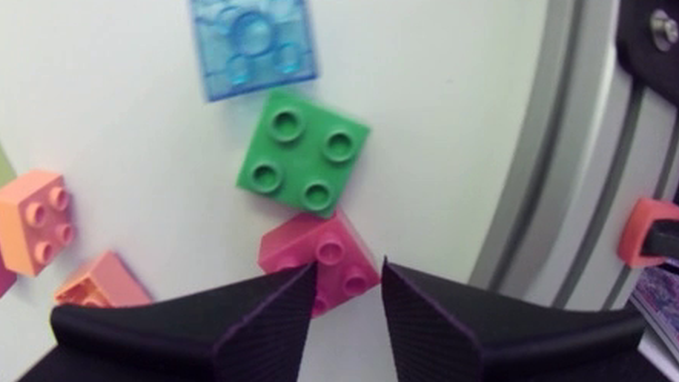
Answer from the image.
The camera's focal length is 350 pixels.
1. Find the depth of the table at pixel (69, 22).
9.1 cm
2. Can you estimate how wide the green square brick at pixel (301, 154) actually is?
3.0 cm
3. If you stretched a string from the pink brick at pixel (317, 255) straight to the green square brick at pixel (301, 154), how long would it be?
3.1 cm
